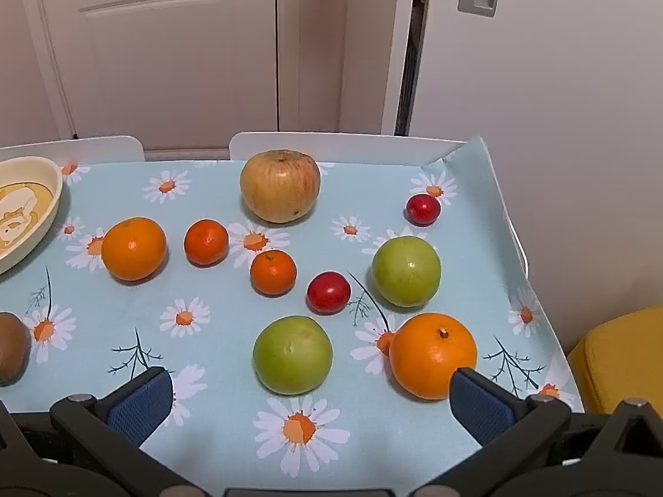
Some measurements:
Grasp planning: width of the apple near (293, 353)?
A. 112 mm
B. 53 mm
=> B. 53 mm
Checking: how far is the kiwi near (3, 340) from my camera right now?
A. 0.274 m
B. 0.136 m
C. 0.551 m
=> A. 0.274 m
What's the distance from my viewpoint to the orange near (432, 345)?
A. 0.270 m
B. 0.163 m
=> A. 0.270 m
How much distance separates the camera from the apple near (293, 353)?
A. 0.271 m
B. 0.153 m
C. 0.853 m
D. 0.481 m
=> A. 0.271 m
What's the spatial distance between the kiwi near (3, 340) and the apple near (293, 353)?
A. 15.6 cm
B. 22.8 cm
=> B. 22.8 cm
